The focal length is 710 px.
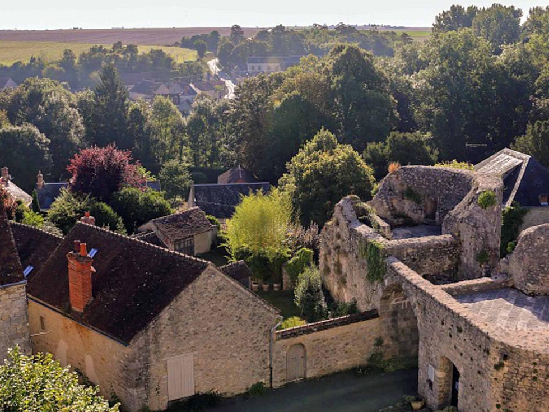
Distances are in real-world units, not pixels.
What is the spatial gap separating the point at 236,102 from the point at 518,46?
2622cm

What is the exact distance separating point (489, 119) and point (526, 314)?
115ft

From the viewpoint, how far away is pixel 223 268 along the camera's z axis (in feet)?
95.4

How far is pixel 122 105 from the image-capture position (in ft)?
223

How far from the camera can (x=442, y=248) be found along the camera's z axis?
23.1 m

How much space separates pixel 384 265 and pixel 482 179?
4.96 meters

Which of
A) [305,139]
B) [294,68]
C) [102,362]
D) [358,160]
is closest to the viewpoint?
[102,362]

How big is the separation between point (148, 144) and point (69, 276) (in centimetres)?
4652

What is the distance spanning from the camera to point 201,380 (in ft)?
64.4

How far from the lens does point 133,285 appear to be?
19710 mm

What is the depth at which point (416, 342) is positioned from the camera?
2279 centimetres

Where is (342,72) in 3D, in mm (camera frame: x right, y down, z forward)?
(5040, -9994, 52691)

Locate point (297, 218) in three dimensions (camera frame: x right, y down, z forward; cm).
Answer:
(112, 63, 3471)

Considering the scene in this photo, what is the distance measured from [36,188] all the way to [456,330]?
41154mm

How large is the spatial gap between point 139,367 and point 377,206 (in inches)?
521

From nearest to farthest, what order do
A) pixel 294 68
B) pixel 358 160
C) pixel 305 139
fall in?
pixel 358 160 < pixel 305 139 < pixel 294 68

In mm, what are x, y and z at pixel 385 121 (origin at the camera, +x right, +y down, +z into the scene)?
(7975, -6057, 50863)

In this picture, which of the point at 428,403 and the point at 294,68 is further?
the point at 294,68

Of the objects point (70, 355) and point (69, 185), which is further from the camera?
point (69, 185)

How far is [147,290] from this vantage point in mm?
19332

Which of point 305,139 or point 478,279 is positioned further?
point 305,139

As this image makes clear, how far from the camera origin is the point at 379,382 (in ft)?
70.1

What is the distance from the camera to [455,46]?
203ft
